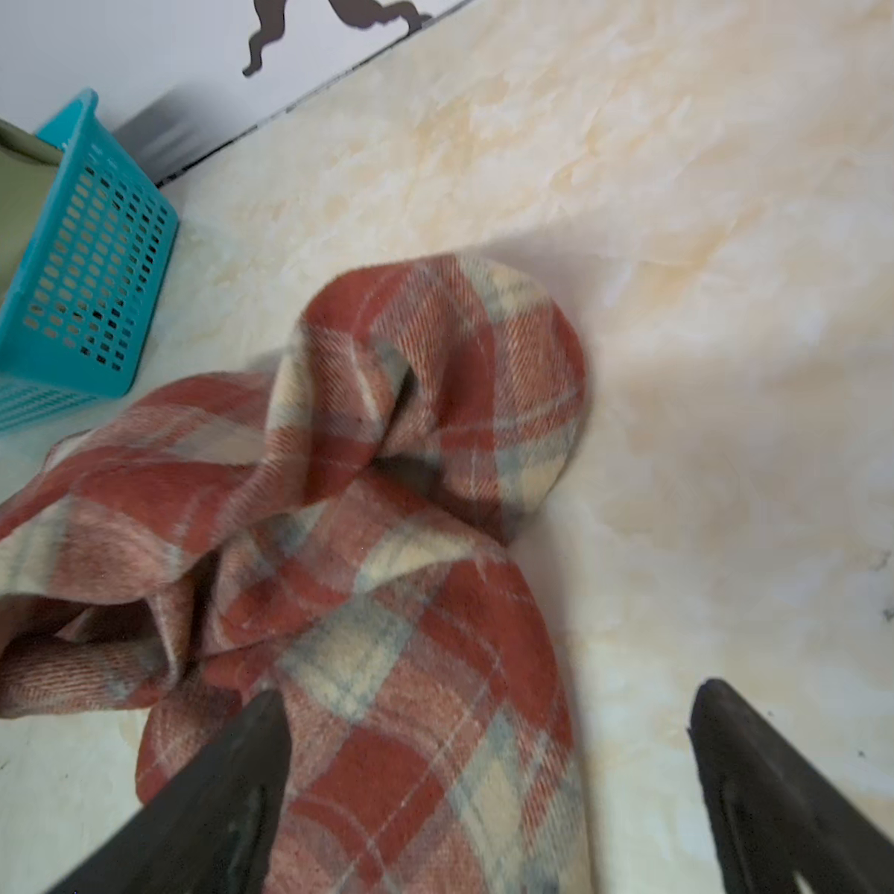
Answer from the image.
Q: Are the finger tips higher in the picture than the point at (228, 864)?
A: yes
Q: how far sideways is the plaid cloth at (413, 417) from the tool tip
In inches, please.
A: left: 1.1 in
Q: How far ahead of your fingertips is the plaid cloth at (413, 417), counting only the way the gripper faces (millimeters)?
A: 121 mm
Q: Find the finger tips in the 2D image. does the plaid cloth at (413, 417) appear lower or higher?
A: higher
